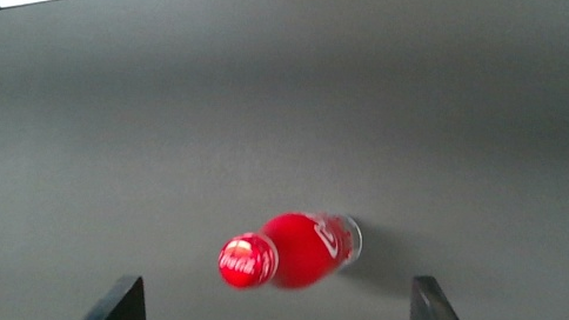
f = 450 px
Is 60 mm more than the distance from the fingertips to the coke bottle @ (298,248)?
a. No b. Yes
a. No
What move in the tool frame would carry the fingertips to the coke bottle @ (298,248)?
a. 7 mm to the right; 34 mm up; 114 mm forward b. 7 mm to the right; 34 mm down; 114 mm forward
b. 7 mm to the right; 34 mm down; 114 mm forward
